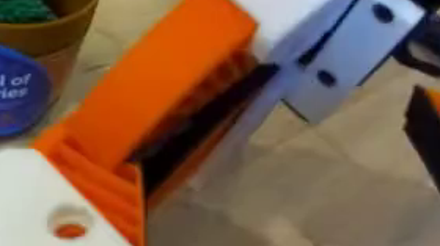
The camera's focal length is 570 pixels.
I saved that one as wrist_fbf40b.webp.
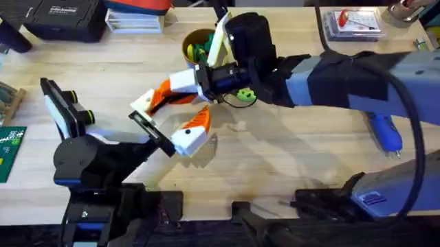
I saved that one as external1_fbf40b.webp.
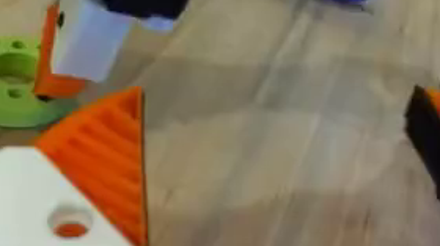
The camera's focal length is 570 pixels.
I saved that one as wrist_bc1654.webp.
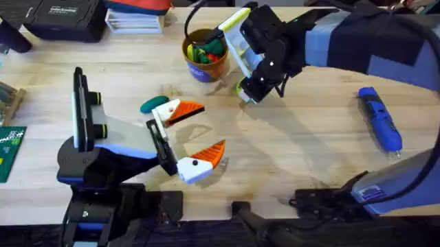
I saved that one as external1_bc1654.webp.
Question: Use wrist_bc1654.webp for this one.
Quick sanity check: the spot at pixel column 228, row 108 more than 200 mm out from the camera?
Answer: Yes

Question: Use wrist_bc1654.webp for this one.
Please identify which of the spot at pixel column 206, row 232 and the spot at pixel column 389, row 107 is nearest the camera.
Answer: The spot at pixel column 206, row 232 is the nearer one.

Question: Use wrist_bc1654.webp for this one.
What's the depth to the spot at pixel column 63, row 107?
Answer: It's about 389 mm away.

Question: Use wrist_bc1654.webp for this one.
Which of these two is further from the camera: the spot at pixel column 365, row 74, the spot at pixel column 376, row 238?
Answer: The spot at pixel column 365, row 74 is further.

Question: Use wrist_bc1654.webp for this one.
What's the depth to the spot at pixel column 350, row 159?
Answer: Approximately 461 mm.

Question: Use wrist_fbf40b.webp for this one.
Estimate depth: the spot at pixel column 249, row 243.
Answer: Estimated at 373 mm.

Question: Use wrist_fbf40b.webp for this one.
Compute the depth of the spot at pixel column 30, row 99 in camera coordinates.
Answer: Depth: 336 mm.

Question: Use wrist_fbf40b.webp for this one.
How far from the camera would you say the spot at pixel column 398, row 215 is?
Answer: It's about 450 mm away.

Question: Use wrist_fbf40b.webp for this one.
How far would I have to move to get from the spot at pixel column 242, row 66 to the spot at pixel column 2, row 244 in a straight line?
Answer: Estimated: 75 mm.

